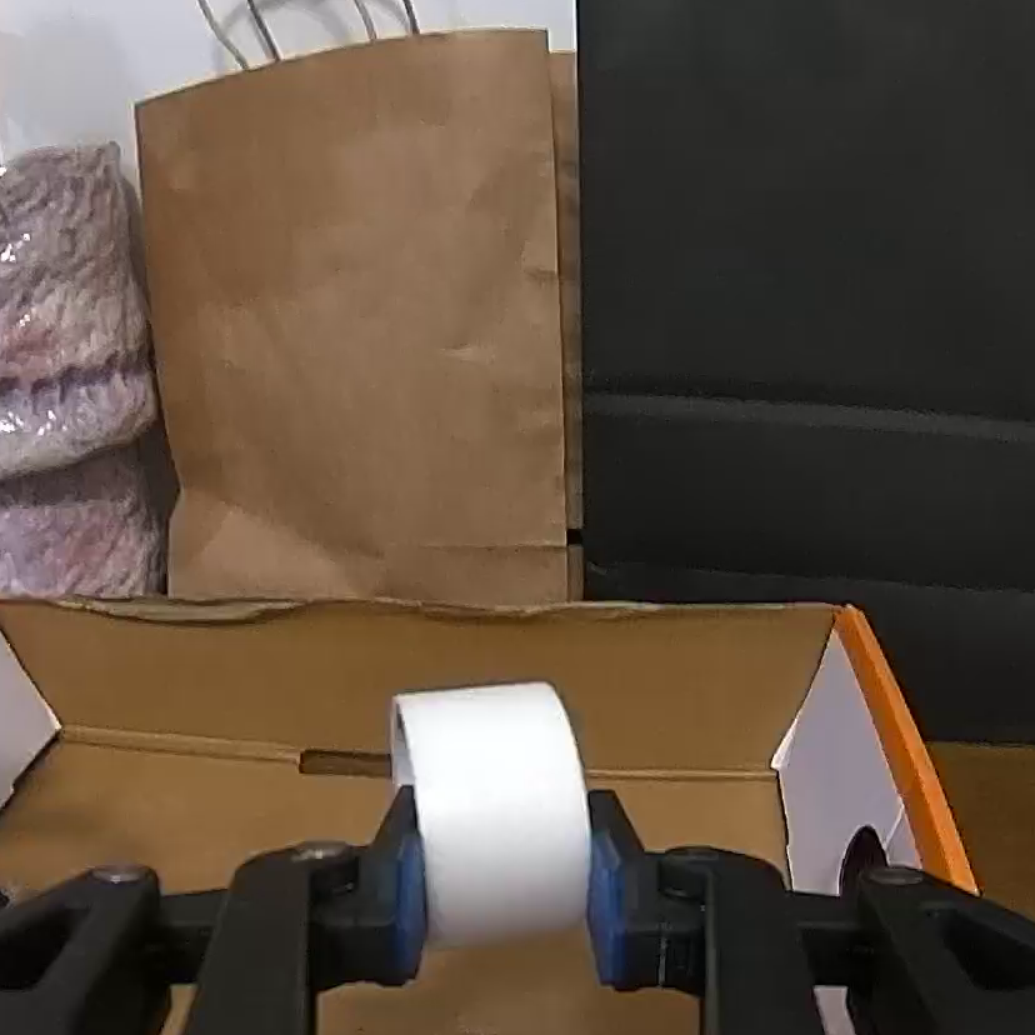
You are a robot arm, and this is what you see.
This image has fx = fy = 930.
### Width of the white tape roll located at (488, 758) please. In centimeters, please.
2.3 centimeters

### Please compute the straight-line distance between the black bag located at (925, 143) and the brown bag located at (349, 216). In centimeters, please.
22.9 centimeters

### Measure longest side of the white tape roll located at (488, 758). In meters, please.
0.037 meters

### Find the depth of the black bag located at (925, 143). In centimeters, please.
25.7 centimeters

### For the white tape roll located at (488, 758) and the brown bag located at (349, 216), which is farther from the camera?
The brown bag

